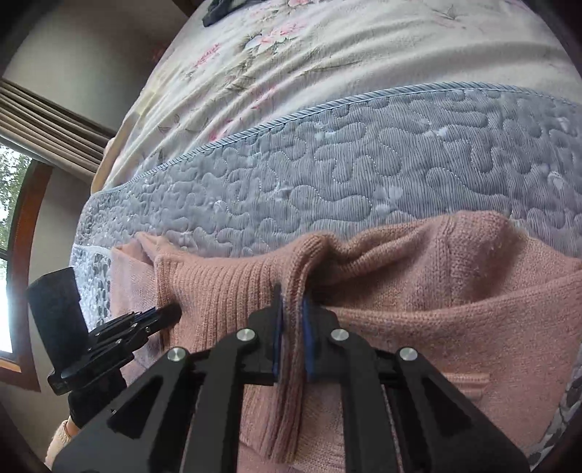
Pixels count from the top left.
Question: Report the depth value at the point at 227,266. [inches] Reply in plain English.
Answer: From the viewpoint of this photo, the point at 227,266 is 6.2 in away.

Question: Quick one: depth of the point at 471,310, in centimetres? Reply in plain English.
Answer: The depth of the point at 471,310 is 7.1 cm.

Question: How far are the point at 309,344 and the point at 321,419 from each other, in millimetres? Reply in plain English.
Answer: The point at 321,419 lies at a distance from the point at 309,344 of about 68 mm.

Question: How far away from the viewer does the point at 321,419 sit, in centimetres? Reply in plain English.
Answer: The camera is separated from the point at 321,419 by 9.8 cm.

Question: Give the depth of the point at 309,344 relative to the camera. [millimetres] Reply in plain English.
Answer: From the viewpoint of this photo, the point at 309,344 is 79 mm away.

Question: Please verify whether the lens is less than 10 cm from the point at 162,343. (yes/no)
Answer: No

